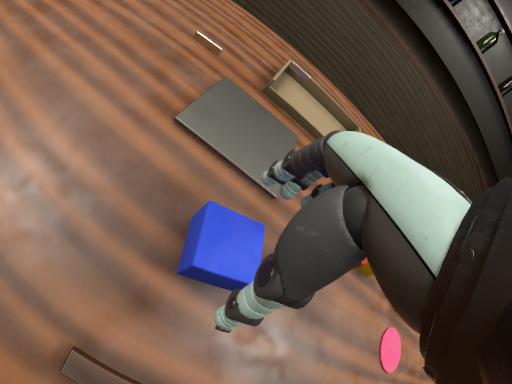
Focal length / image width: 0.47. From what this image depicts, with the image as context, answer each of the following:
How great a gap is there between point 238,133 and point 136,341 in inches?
9.75

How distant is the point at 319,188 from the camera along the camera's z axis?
197mm

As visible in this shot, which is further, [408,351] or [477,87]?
[477,87]

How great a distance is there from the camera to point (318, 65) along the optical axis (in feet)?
5.381

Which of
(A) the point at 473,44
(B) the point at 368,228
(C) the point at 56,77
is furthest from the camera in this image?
(A) the point at 473,44

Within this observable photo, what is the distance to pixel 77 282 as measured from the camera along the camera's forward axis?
134 millimetres

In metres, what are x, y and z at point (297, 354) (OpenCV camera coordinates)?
(0.043, 0.168, 0.210)

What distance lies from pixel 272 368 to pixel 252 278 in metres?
0.104

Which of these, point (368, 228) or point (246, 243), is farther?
point (246, 243)

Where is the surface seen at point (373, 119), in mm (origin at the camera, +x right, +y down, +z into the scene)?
(971, -599, 1783)

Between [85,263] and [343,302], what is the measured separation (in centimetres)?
29.3

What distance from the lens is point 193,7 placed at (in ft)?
1.367

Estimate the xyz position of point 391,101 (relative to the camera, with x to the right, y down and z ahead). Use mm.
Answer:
(1070, -715, 1619)

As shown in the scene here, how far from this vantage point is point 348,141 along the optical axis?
0.317ft

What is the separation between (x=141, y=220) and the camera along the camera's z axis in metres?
0.187

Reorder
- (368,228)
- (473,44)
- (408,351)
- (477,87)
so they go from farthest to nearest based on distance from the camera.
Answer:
1. (477,87)
2. (473,44)
3. (408,351)
4. (368,228)

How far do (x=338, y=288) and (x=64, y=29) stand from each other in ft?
1.689

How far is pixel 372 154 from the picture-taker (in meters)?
0.079

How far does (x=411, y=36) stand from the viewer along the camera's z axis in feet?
4.020

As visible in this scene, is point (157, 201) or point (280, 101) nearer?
point (157, 201)

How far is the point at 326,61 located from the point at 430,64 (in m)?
0.821

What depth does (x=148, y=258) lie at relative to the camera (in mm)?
177

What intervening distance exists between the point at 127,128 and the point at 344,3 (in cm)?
176.8
